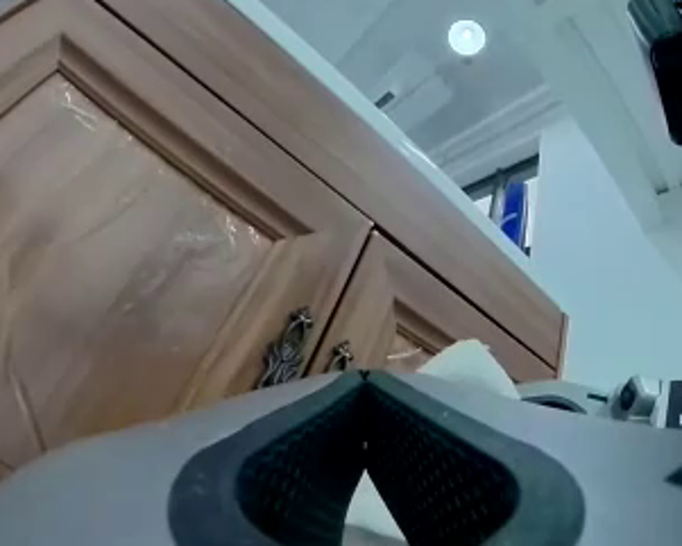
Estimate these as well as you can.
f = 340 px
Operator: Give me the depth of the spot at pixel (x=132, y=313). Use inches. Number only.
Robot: 6.7
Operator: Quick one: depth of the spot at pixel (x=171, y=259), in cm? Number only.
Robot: 18.3
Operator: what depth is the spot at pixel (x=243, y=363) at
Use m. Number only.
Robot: 0.190
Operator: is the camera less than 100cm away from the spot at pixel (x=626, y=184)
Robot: No.
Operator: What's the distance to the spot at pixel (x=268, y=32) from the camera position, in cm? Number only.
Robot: 22.8
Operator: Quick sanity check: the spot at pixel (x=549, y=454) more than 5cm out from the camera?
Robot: Yes.
